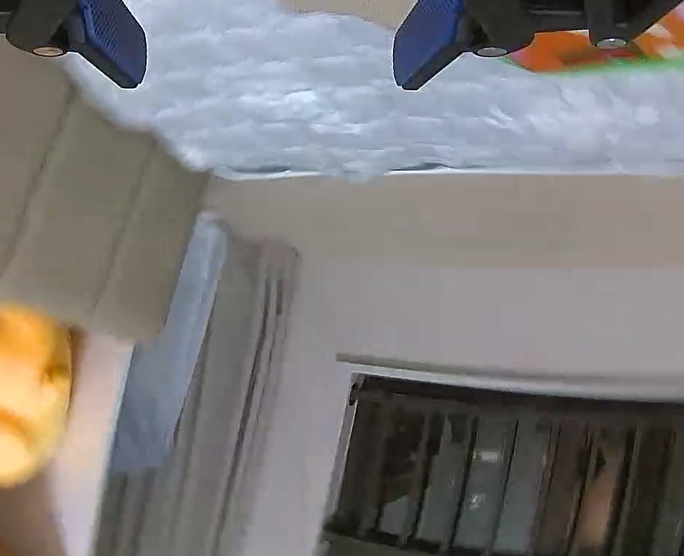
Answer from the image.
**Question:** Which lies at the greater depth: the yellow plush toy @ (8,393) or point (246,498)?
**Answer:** Point (246,498)

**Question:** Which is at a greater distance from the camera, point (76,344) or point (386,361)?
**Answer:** Point (386,361)

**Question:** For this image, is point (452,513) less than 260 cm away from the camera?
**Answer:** Yes

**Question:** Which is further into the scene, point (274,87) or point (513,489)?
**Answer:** Point (513,489)

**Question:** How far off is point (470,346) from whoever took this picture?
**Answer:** Around 154 cm

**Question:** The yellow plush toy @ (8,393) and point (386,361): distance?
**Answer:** Around 108 cm

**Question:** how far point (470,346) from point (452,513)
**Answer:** Around 52 cm

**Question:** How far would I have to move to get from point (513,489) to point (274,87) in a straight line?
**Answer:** Around 137 cm

